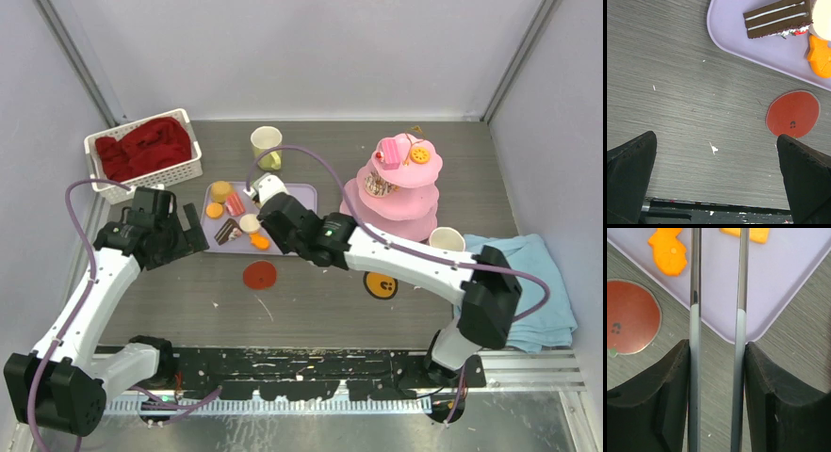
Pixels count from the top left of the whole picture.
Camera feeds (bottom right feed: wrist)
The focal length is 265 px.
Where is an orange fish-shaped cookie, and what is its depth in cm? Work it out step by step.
Location: (667, 253)
Endpoints: (652, 250), (683, 244)
Size in the image = √((683 − 652)² + (250 − 244)²) = 32 px
True size ≈ 3.3 cm
Depth = focal length × true size ÷ size in the image = 265 × 3.3 ÷ 32 = 27.3 cm
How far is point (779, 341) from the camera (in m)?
0.33
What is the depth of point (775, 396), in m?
0.07
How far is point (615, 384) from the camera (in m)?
0.29
